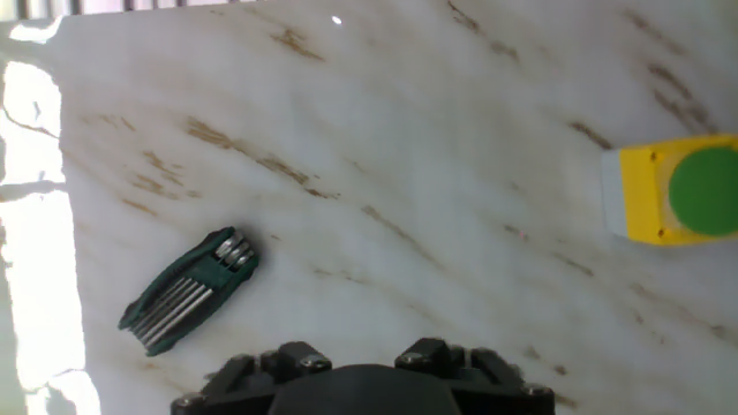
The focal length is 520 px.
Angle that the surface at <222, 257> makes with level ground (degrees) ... 12 deg
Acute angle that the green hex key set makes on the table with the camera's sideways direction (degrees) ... 44 deg
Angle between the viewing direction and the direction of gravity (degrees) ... 4 deg
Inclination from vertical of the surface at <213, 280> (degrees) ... 80 deg
